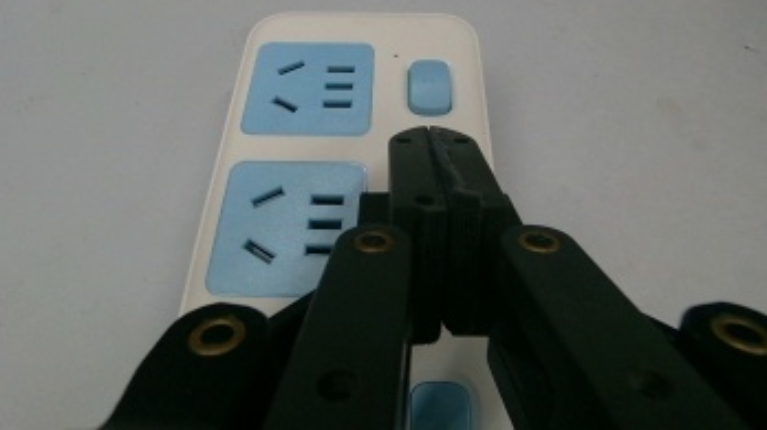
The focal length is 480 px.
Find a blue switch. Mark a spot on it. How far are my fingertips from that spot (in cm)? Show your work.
Where the fingertips would meet: at (435, 197), depth: about 11.4 cm
Blue switch: at (428, 87), depth: about 12.9 cm
Forward = object depth - fingertip depth = 12.9 - 11.4 = 1.5 cm
Right of the fingertips: about 0.0 cm
Down from the fingertips: about -2.9 cm
Straight-line distance = sqrt(forward^2 + right^2 + down^2) = sqrt(1.5^2 + 0.0^2 + (-2.9)^2) = 3.3 cm
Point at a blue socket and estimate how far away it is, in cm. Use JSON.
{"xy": [287, 226], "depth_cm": 11.0}
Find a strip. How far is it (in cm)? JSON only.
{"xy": [358, 34], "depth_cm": 14.3}
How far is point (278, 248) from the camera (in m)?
0.11
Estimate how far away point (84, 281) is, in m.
0.13
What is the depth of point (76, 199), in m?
0.15
